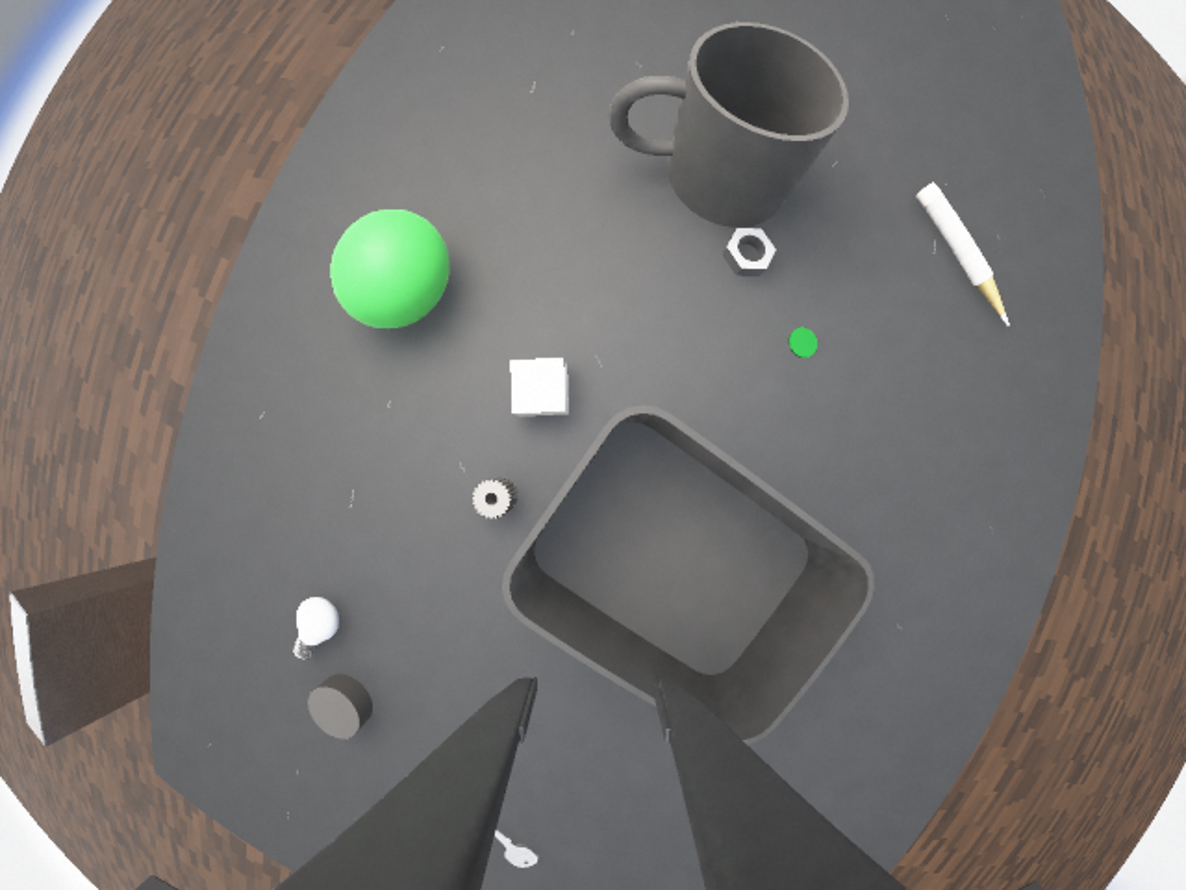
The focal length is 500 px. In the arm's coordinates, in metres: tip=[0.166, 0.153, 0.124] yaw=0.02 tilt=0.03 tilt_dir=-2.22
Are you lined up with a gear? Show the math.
Gear: pixel (488, 499)
Going straight down, the gripper lands at: (600, 561)
Offset right in the picture ≈ -0.060 m
Offset up in the picture ≈ 0.035 m
Picture right, in the arm's axes = (cos(yaw), sin(yaw)) = (cos(0.02), sin(0.02)) = (1.000, 0.020)
Picture up, in the arm's axes = (-sin(yaw), cos(yaw)) = (-0.020, 1.000)
Move = offset right × picture right + offset up × picture up = -0.060 × (1.000, 0.020) + 0.035 × (-0.020, 1.000) = (-0.061, 0.034) m
Target = tip + move = (0.166, 0.153) + (-0.061, 0.034) = (0.105, 0.187) m
Length of the move = √((-0.061)² + 0.034²) = 0.070 m
Lined up (within 0.02 m)? 0.070 ≥ 0.02, so no
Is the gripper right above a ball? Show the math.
Ball: pixel (390, 269)
Going straight down, the gripper lands at: (600, 561)
Offset right in the picture ≈ -0.102 m
Offset up in the picture ≈ 0.149 m
Picture right, in the arm's axes = (cos(yaw), sin(yaw)) = (cos(0.02), sin(0.02)) = (1.000, 0.020)
Picture up, in the arm's axes = (-sin(yaw), cos(yaw)) = (-0.020, 1.000)
Move = offset right × picture right + offset up × picture up = -0.102 × (1.000, 0.020) + 0.149 × (-0.020, 1.000) = (-0.105, 0.147) m
Target = tip + move = (0.166, 0.153) + (-0.105, 0.147) = (0.061, 0.300) m
Length of the move = √((-0.105)² + 0.147²) = 0.181 m
Lined up (within 0.02 m)? 0.181 ≥ 0.02, so no
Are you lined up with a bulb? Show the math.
Bulb: pixel (314, 625)
Going straight down, the gripper lands at: (600, 561)
Offset right in the picture ≈ -0.171 m
Offset up in the picture ≈ -0.044 m
Picture right, in the arm's axes = (cos(yaw), sin(yaw)) = (cos(0.02), sin(0.02)) = (1.000, 0.020)
Picture up, in the arm's axes = (-sin(yaw), cos(yaw)) = (-0.020, 1.000)
Move = offset right × picture right + offset up × picture up = -0.171 × (1.000, 0.020) + (-0.044) × (-0.020, 1.000) = (-0.170, -0.047) m
Target = tip + move = (0.166, 0.153) + (-0.170, -0.047) = (-0.004, 0.106) m
Length of the move = √((-0.170)² + (-0.047)²) = 0.176 m
Lined up (within 0.02 m)? 0.176 ≥ 0.02, so no
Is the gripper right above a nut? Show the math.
Nut: pixel (755, 241)
Going straight down, the gripper lands at: (600, 561)
Offset right in the picture ≈ 0.091 m
Offset up in the picture ≈ 0.185 m
Picture right, in the arm's axes = (cos(yaw), sin(yaw)) = (cos(0.02), sin(0.02)) = (1.000, 0.020)
Picture up, in the arm's axes = (-sin(yaw), cos(yaw)) = (-0.020, 1.000)
Move = offset right × picture right + offset up × picture up = 0.091 × (1.000, 0.020) + 0.185 × (-0.020, 1.000) = (0.087, 0.187) m
Target = tip + move = (0.166, 0.153) + (0.087, 0.187) = (0.253, 0.340) m
Length of the move = √(0.087² + 0.187²) = 0.206 m
Lined up (within 0.02 m)? 0.206 ≥ 0.02, so no
